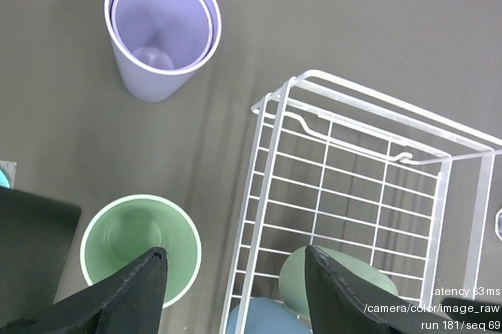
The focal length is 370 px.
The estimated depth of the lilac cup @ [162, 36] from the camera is 360 mm.
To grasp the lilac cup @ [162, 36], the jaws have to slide left.
